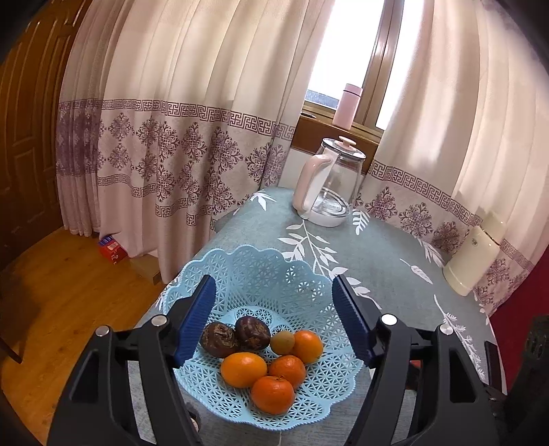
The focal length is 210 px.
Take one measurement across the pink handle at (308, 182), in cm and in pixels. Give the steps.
Actual size: about 13.3 cm
Edges: (296, 210), (321, 154)
Apparent size = sqrt((321 - 296)^2 + (210 - 154)^2) = 61 px
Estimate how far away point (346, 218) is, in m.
0.531
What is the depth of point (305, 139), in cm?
65.5
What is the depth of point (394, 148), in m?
0.527
